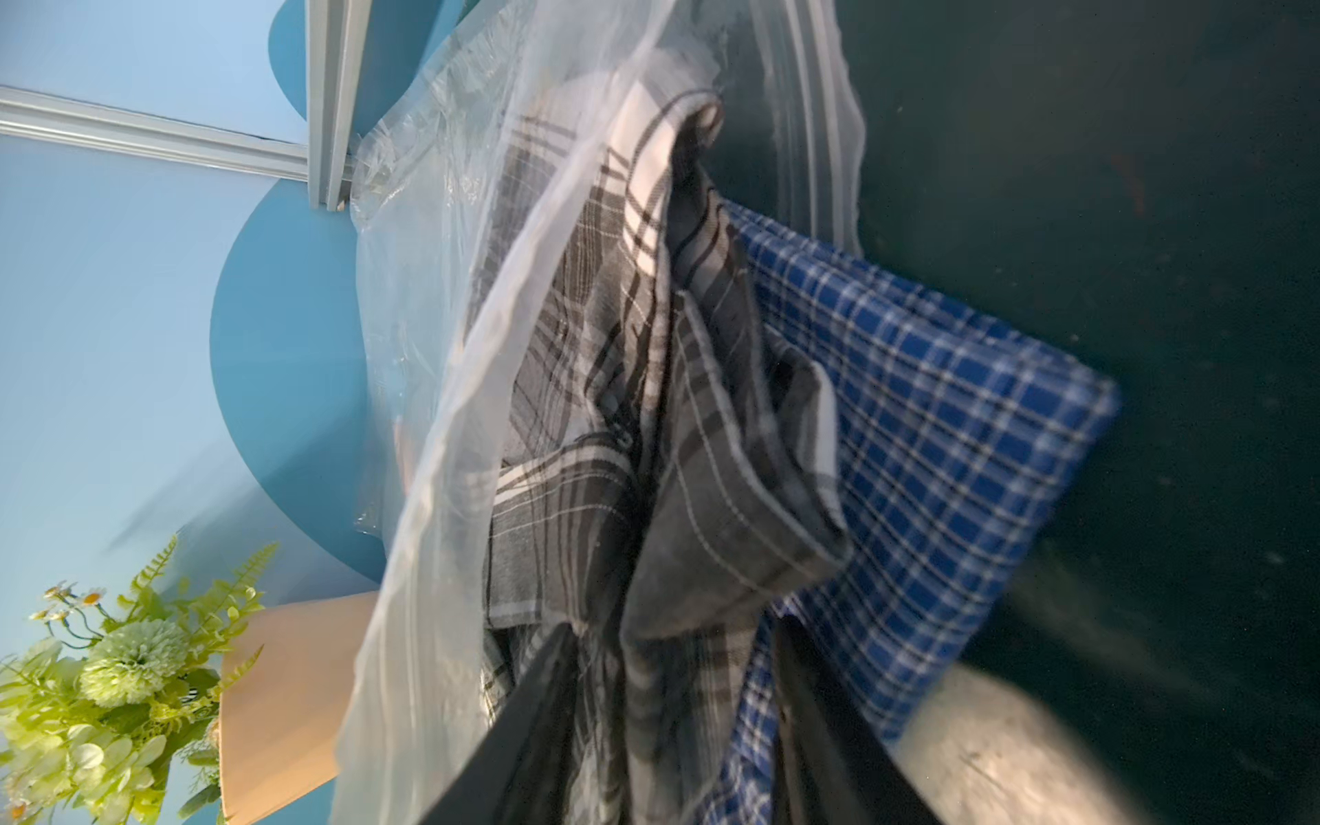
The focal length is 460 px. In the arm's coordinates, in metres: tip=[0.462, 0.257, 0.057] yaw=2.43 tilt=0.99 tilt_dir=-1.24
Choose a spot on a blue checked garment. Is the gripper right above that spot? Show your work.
Blue checked garment: pixel (973, 416)
Where the gripper would land: (787, 605)
Gap right in the image ≈ 0.048 m
Gap up in the image ≈ 0.049 m
Image right, in the arm's axes = (cos(yaw), sin(yaw)) = (cos(2.43), sin(2.43)) = (-0.757, 0.653)
Image up, in the arm's axes = (-sin(yaw), cos(yaw)) = (-0.653, -0.757)
Move = gap right × image right + gap up × image up = 0.048 × (-0.757, 0.653) + 0.049 × (-0.653, -0.757) = (-0.068, -0.006) m
Goal = tip + move = (0.462, 0.257) + (-0.068, -0.006) = (0.394, 0.251) m
Length of the move = √((-0.068)² + (-0.006)²) = 0.068 m
Lined up (within 0.02 m)? 0.068 ≥ 0.02, so no
